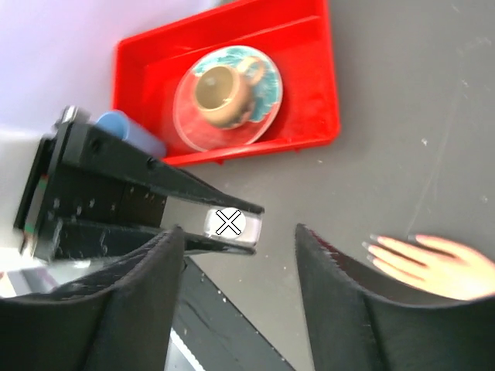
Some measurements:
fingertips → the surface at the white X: 0.04 metres.
